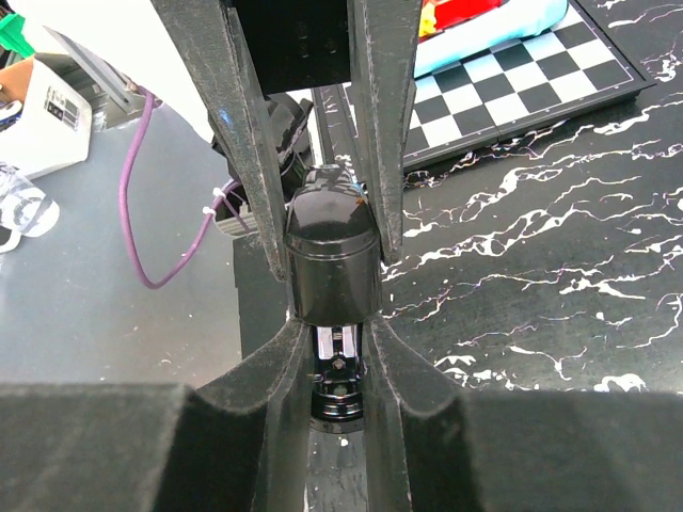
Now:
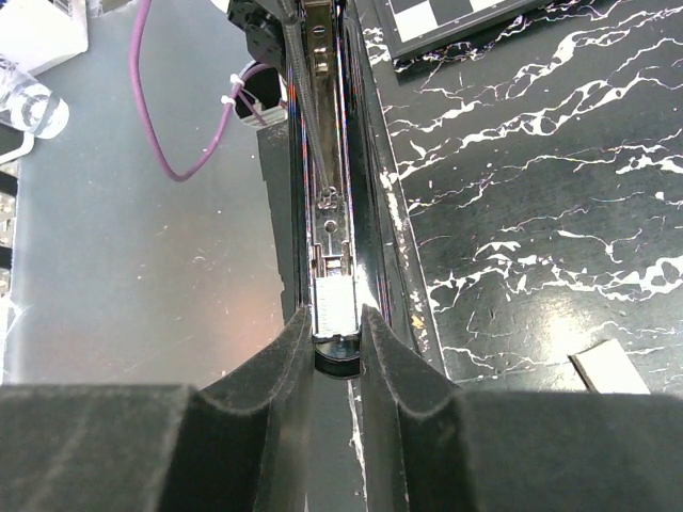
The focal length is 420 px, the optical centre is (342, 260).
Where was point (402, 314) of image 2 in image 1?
hidden
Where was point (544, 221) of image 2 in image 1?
[497, 336]
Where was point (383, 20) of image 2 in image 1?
[352, 150]
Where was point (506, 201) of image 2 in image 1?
[461, 316]
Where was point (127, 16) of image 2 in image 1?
[127, 132]
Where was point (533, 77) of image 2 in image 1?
[483, 204]
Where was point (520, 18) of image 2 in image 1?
[470, 154]
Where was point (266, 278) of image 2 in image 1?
hidden
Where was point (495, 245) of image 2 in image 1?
[452, 359]
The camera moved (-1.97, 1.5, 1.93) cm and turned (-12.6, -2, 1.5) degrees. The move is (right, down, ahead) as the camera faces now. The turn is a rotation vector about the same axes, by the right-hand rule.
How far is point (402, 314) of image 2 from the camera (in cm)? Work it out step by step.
Match in image 1: hidden, so can't triangulate
Depth ≈ 37.5 cm
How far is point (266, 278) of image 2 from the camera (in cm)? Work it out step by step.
Match in image 1: hidden, so can't triangulate
Depth ≈ 42.2 cm
